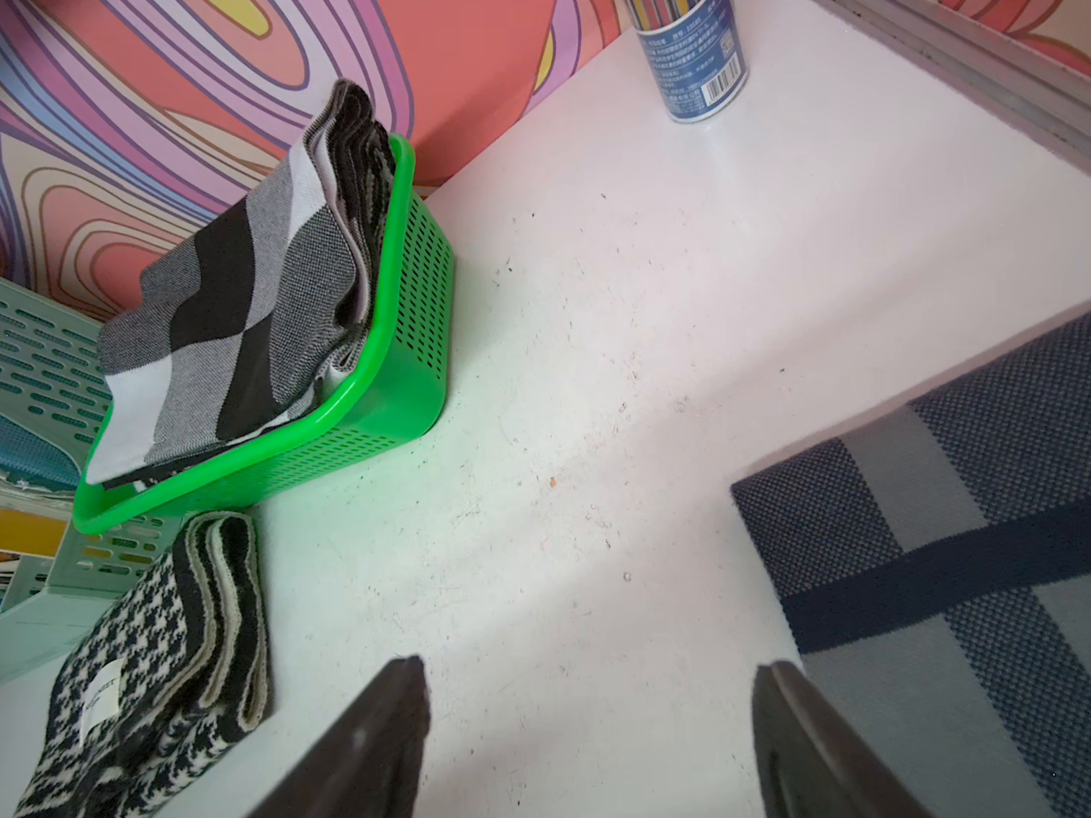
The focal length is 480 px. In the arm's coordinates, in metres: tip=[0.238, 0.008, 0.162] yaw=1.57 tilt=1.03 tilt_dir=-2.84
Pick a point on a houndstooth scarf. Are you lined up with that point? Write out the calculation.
Houndstooth scarf: at (178, 637)
Spot straight below the gripper: (757, 693)
Offset right in the picture ≈ -0.412 m
Offset up in the picture ≈ 0.032 m
Picture right, in the arm's axes = (cos(yaw), sin(yaw)) = (cos(1.57), sin(1.57)) = (0.001, 1.000)
Picture up, in the arm's axes = (-sin(yaw), cos(yaw)) = (-1.000, 0.001)
Move = offset right × picture right + offset up × picture up = -0.412 × (0.001, 1.000) + 0.032 × (-1.000, 0.001) = (-0.032, -0.412) m
New position = tip + move = (0.238, 0.008) + (-0.032, -0.412) = (0.206, -0.404) m
Length of the move = √((-0.032)² + (-0.412)²) = 0.413 m
Lined up (within 0.02 m)? 0.413 ≥ 0.02, so no
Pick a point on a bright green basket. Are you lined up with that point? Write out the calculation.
Bright green basket: at (384, 406)
Spot straight below the gripper: (757, 693)
Offset right in the picture ≈ -0.215 m
Offset up in the picture ≈ 0.160 m
Picture right, in the arm's axes = (cos(yaw), sin(yaw)) = (cos(1.57), sin(1.57)) = (0.001, 1.000)
Picture up, in the arm's axes = (-sin(yaw), cos(yaw)) = (-1.000, 0.001)
Move = offset right × picture right + offset up × picture up = -0.215 × (0.001, 1.000) + 0.160 × (-1.000, 0.001) = (-0.160, -0.215) m
New position = tip + move = (0.238, 0.008) + (-0.160, -0.215) = (0.078, -0.207) m
Length of the move = √((-0.160)² + (-0.215)²) = 0.268 m
Lined up (within 0.02 m)? 0.268 ≥ 0.02, so no
